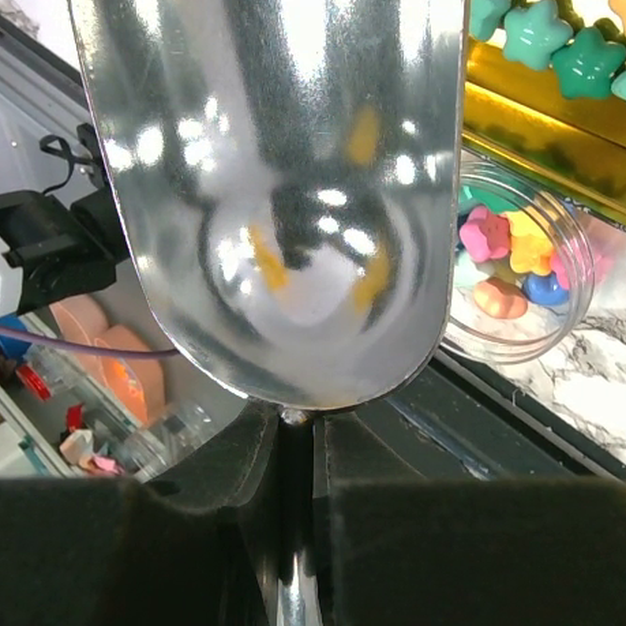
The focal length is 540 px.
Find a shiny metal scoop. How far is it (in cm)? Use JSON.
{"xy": [277, 122], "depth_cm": 8.2}
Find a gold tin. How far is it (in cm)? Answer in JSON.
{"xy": [584, 147], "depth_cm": 19.3}
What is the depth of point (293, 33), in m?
0.07
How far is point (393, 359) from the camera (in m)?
0.10
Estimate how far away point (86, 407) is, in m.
2.15
